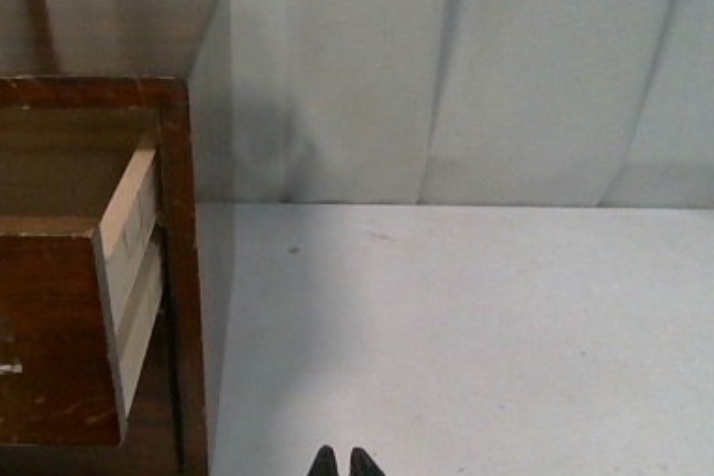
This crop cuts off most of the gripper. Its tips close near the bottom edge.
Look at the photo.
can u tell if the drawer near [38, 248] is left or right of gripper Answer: Left.
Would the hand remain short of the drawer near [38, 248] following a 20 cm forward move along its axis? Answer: no
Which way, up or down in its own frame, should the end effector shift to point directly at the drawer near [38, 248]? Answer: Down.
